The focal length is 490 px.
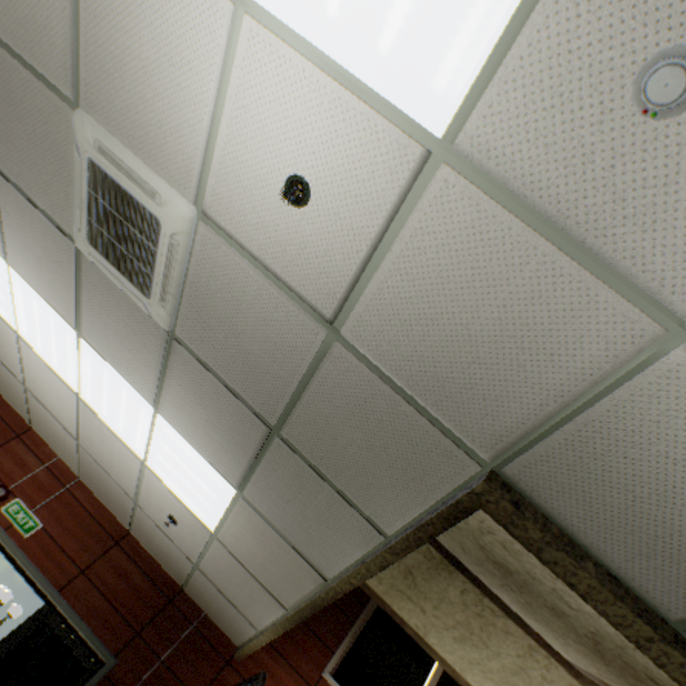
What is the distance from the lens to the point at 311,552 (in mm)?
3619

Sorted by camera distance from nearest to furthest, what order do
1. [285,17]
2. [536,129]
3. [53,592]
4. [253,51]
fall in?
[536,129] < [285,17] < [253,51] < [53,592]

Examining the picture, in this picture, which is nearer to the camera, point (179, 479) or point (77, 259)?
point (77, 259)

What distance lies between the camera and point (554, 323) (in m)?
1.88

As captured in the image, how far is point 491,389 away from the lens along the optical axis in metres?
2.15

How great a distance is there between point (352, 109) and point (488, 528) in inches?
102

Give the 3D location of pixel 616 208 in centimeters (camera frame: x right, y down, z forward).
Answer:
(83, -40, 163)

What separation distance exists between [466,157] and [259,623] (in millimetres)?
4918

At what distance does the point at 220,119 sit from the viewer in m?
2.33

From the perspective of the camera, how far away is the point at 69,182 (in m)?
3.22

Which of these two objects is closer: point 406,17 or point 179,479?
point 406,17

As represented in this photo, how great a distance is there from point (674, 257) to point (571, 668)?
5366 mm

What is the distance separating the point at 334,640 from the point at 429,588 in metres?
1.51

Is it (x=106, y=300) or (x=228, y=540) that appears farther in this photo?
(x=228, y=540)

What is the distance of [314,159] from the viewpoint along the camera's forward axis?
2138 millimetres

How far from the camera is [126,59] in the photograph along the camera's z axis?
2.48m

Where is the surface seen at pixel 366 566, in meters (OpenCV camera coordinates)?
(0.15, 1.47, 3.12)

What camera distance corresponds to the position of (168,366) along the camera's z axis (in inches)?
141

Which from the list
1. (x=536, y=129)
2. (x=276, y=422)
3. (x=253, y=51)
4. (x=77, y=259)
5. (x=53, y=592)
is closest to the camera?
(x=536, y=129)

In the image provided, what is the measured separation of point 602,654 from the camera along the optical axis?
11.7ft

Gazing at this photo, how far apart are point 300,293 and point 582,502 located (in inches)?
62.9

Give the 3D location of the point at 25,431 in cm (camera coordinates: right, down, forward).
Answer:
(-432, 121, 629)

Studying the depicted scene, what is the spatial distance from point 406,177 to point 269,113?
2.24 ft
